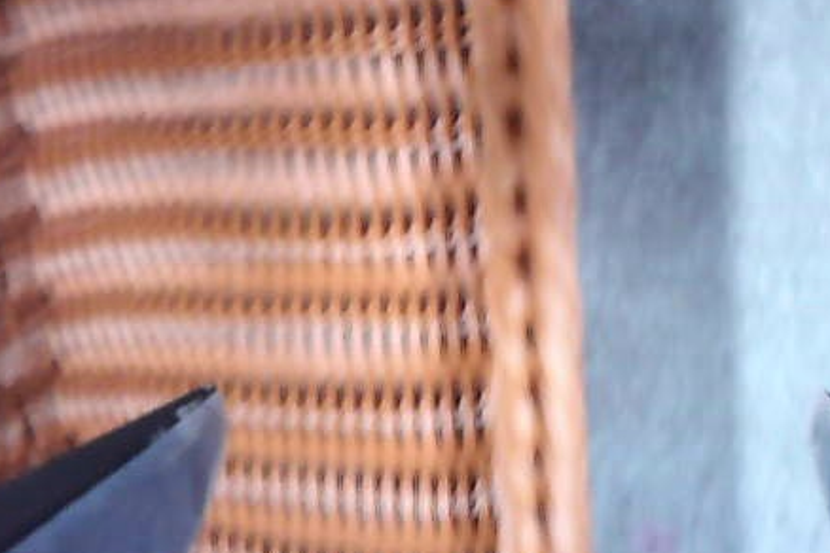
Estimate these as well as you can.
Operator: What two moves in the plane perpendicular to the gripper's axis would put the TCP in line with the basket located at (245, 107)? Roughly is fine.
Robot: left: 7 cm; up: 3 cm
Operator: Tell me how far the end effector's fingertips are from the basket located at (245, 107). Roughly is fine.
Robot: 11 cm
